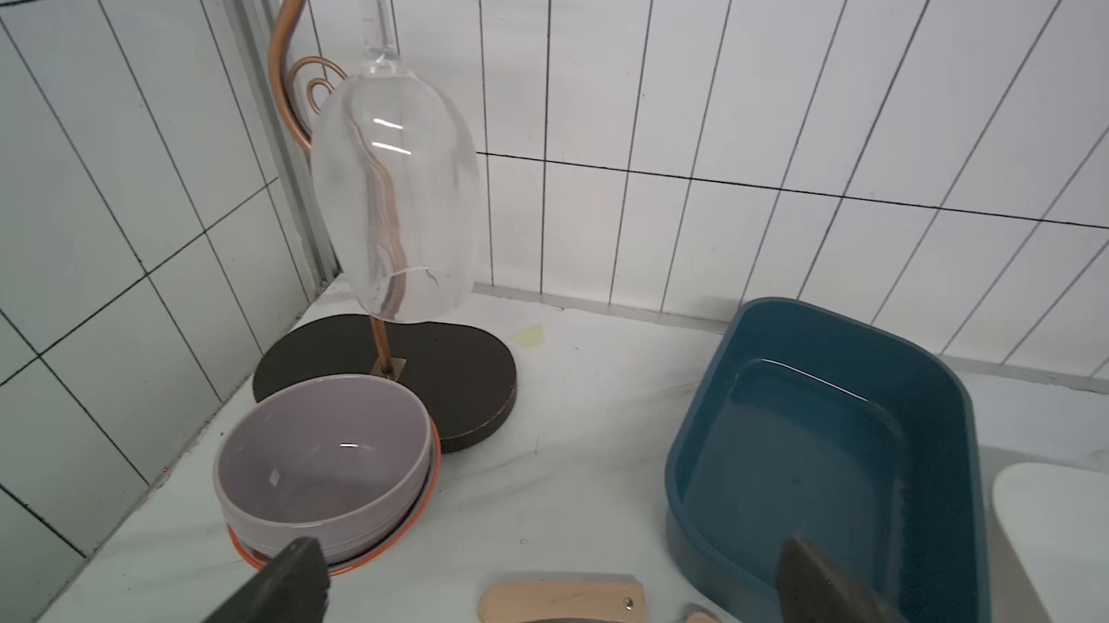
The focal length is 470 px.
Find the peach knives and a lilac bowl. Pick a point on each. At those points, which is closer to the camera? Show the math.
Peach knives: at (562, 601), depth ~ 27.4 cm
Lilac bowl: at (320, 459), depth ~ 30.2 cm
Compare the depths: 27.4 < 30.2
Closer to the camera: peach knives
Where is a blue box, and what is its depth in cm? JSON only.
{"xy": [823, 453], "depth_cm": 35.6}
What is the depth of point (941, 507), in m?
0.298
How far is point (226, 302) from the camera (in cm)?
44.2
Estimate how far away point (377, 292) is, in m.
0.218
